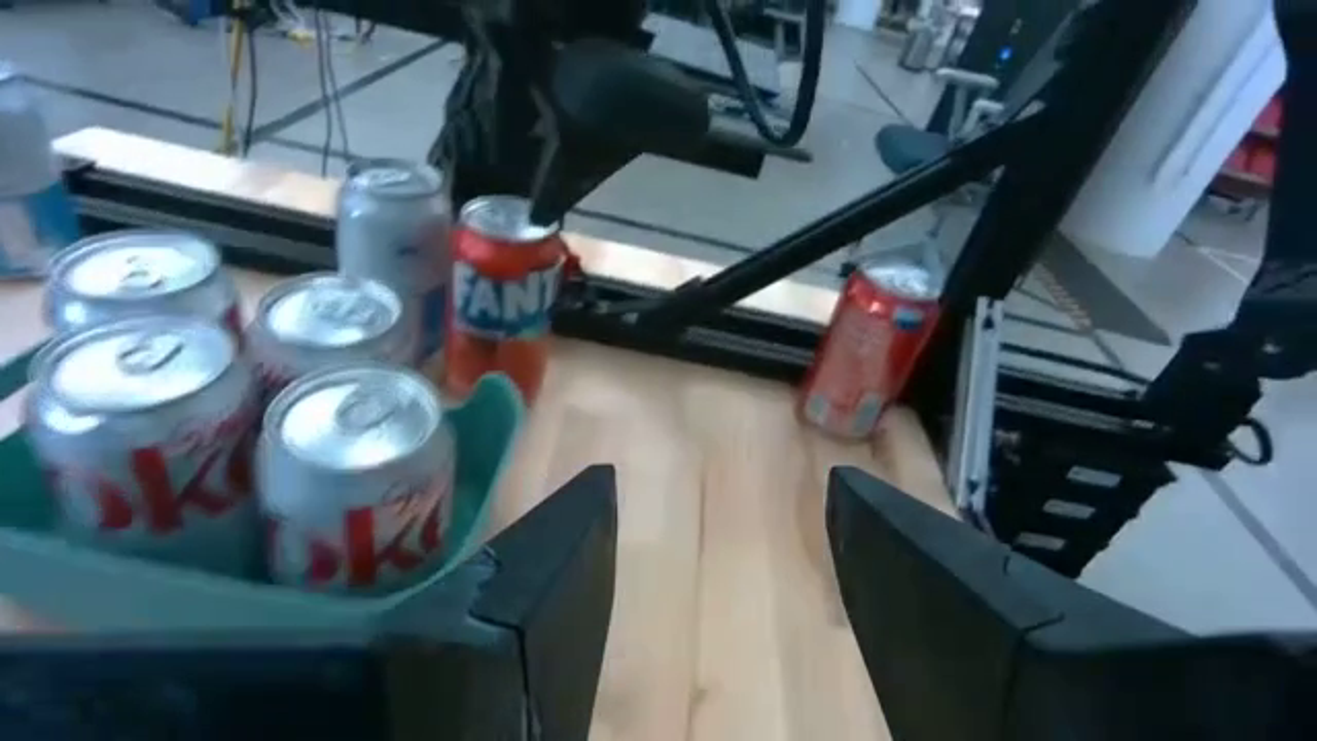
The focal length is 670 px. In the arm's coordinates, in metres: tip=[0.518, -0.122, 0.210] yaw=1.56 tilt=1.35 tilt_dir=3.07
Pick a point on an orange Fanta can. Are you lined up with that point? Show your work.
Orange Fanta can: at (505, 291)
Where the gripper would land if it went straight down: below the picture
Error right in the picture ≈ -0.076 m
Error up in the picture ≈ 0.258 m
Picture right, in the arm's axes = (cos(yaw), sin(yaw)) = (cos(1.56), sin(1.56)) = (0.011, 1.000)
Picture up, in the arm's axes = (-sin(yaw), cos(yaw)) = (-1.000, 0.011)
Move = error right · picture right + error up · picture up = -0.076 · (0.011, 1.000) + 0.258 · (-1.000, 0.011) = (-0.259, -0.073) m
Target = tip + move = (0.518, -0.122) + (-0.259, -0.073) = (0.259, -0.195) m
Distance to move = √((-0.259)² + (-0.073)²) = 0.269 m
Lined up (within 0.02 m)? 0.269 ≥ 0.02, so no
